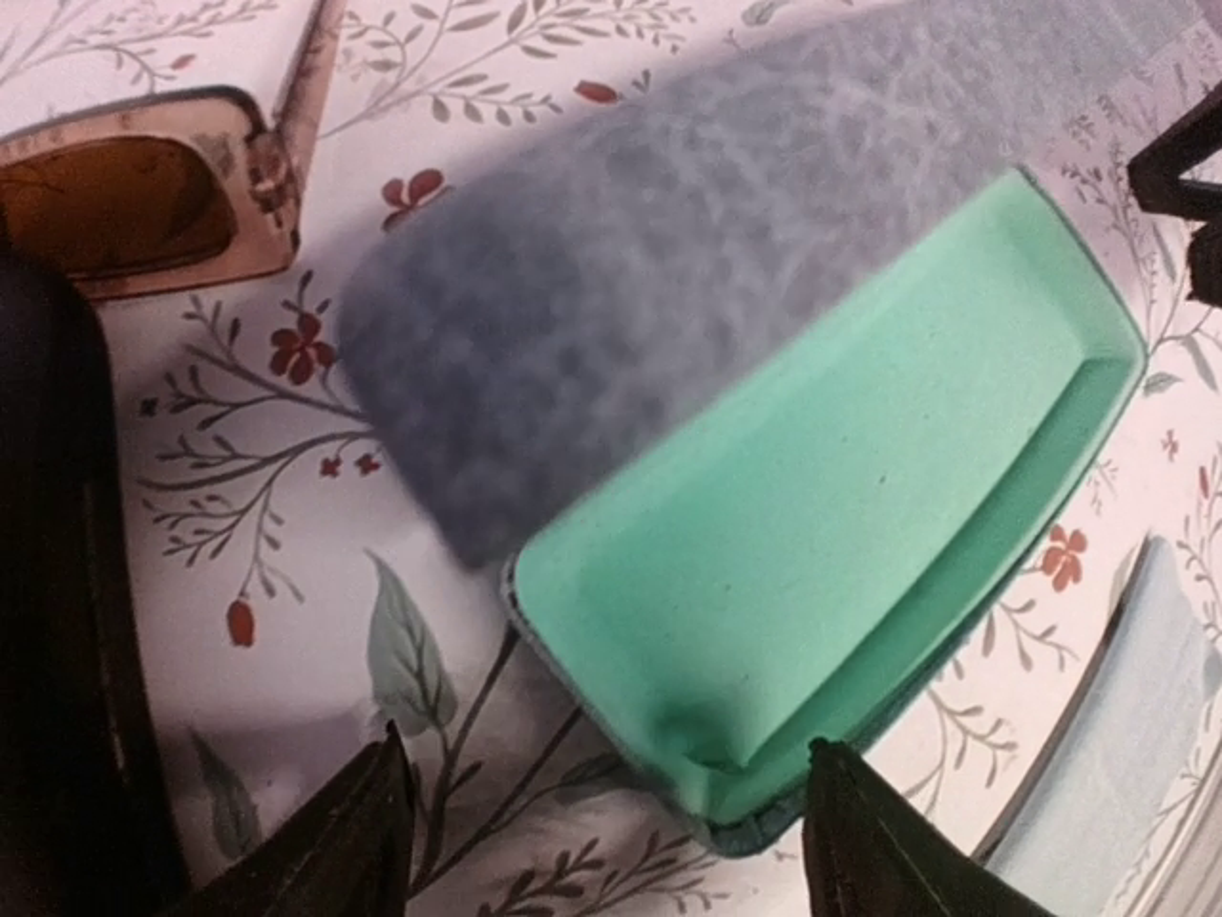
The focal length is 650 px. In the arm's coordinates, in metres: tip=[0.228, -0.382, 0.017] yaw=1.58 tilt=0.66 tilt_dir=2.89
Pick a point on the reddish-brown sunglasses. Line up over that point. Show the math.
Reddish-brown sunglasses: pixel (134, 191)
Where the gripper would land: (593, 758)
Gap right in the picture ≈ -0.079 m
Gap up in the picture ≈ 0.088 m
Picture right, in the arm's axes = (cos(yaw), sin(yaw)) = (cos(1.58), sin(1.58)) = (-0.009, 1.000)
Picture up, in the arm's axes = (-sin(yaw), cos(yaw)) = (-1.000, -0.009)
Move = gap right × picture right + gap up × picture up = -0.079 × (-0.009, 1.000) + 0.088 × (-1.000, -0.009) = (-0.087, -0.080) m
New position = tip + move = (0.228, -0.382) + (-0.087, -0.080) = (0.141, -0.462) m
Distance to move = √((-0.087)² + (-0.080)²) = 0.118 m
Lined up to begin with (within 0.02 m)? 0.118 ≥ 0.02, so no
